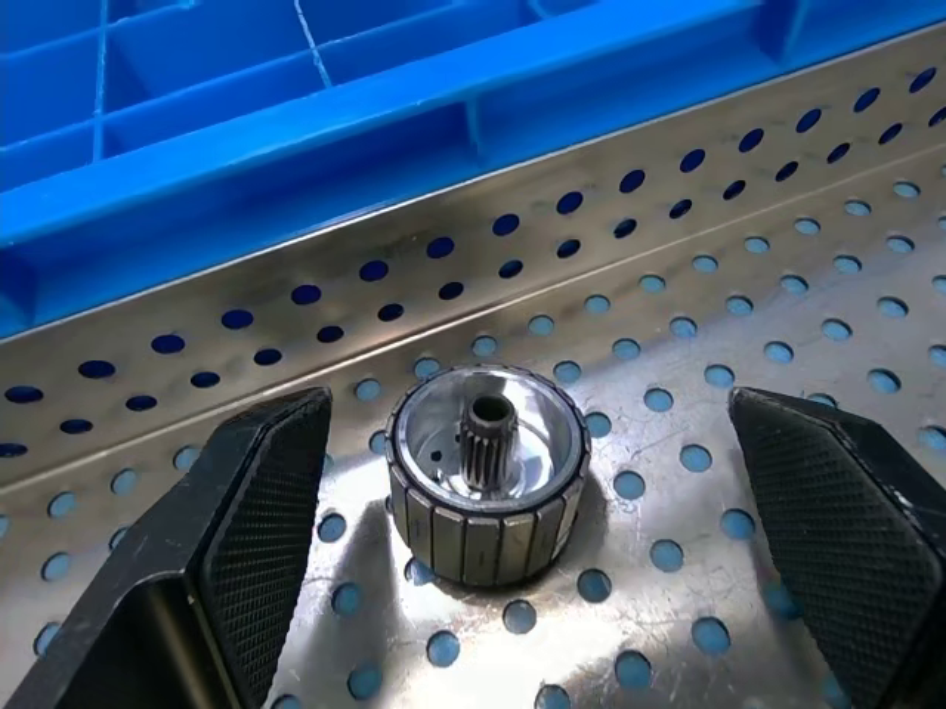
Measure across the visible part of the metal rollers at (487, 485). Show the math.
True size ~ 3.9 cm
Opposite edges: (487, 365), (487, 585)
Size in pixels = 585 - 365 = 220 px
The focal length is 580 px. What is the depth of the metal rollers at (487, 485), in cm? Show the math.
Depth = focal length * true size / size in pixels = 580 * 3.9 / 220 = 10.3 cm
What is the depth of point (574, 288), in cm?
14.4
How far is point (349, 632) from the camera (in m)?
0.104
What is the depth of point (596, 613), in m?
0.102
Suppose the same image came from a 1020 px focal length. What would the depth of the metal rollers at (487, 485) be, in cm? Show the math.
Depth = focal length * true size / size in pixels = 1020 * 3.9 / 220 = 18.1 cm
